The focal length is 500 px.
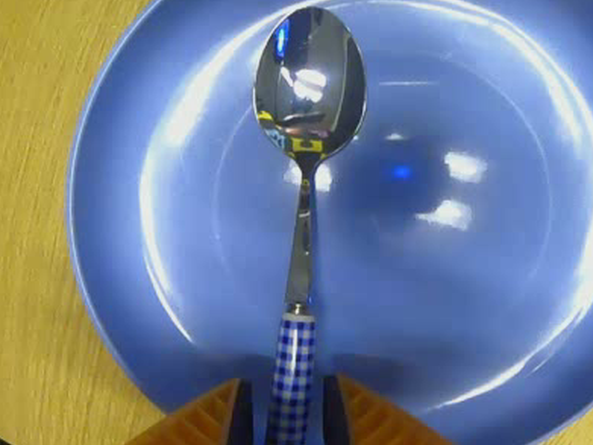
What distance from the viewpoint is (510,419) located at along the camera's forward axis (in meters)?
0.149

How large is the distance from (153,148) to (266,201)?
4.3 centimetres

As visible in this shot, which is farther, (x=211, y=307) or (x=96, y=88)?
(x=211, y=307)

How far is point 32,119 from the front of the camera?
178mm

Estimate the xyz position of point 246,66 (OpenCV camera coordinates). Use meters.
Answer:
(-0.017, -0.059, 0.156)

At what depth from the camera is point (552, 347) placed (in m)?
0.154

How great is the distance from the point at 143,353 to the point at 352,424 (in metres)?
0.074

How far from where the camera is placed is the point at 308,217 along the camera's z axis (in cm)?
15.8

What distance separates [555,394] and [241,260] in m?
0.122

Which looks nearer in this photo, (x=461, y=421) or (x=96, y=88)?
(x=96, y=88)

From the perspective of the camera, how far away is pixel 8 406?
197 mm

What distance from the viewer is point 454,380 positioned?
0.162 m

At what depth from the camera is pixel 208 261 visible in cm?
16.7

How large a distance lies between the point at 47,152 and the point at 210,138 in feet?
0.238

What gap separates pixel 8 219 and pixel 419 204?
0.163 metres

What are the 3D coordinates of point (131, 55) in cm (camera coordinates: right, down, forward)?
(-5.0, -5.8, 13.8)

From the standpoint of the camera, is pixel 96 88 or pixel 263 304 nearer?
pixel 96 88

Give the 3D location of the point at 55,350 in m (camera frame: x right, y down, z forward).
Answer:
(-0.102, 0.064, 0.189)

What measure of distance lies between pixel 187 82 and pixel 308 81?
41 mm

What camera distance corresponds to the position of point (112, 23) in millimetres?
169

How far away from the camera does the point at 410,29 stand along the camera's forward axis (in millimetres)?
151
